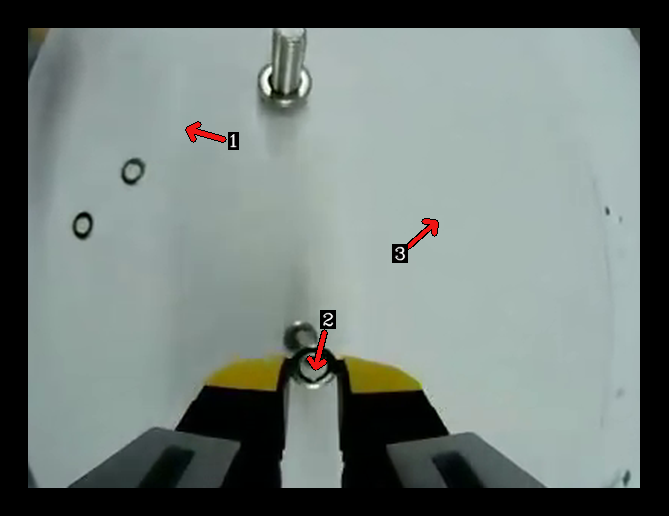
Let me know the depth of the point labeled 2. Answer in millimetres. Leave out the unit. 133
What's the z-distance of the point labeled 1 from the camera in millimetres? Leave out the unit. 187
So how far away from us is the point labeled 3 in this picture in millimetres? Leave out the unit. 213
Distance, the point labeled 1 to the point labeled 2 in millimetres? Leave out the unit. 168
